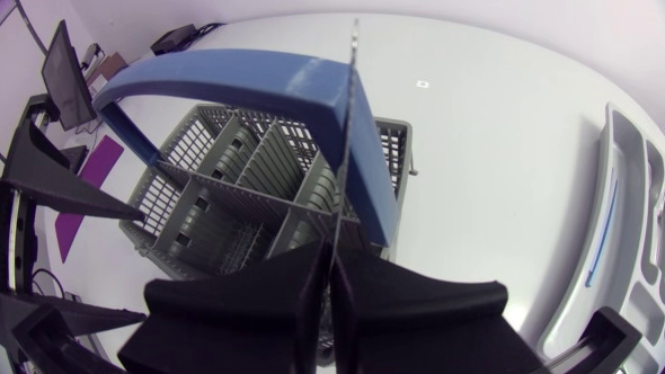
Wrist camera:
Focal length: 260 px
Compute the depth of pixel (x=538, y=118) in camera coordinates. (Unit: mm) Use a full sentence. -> From the lens, pixel (x=538, y=118) is about 269 mm away.
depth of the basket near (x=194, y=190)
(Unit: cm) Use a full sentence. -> Along the camera's viewing axis, the basket near (x=194, y=190) is 19.1 cm out.
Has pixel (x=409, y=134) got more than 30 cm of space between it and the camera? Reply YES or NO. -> NO
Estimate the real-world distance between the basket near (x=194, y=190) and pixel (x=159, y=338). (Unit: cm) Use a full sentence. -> Measured in 3D, the distance from the basket near (x=194, y=190) to pixel (x=159, y=338) is 18.4 cm.
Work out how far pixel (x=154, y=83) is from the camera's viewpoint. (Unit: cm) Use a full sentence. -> Measured from the camera, pixel (x=154, y=83) is 6.6 cm away.
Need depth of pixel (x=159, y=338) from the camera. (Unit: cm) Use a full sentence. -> From the lens, pixel (x=159, y=338) is about 3.0 cm away.
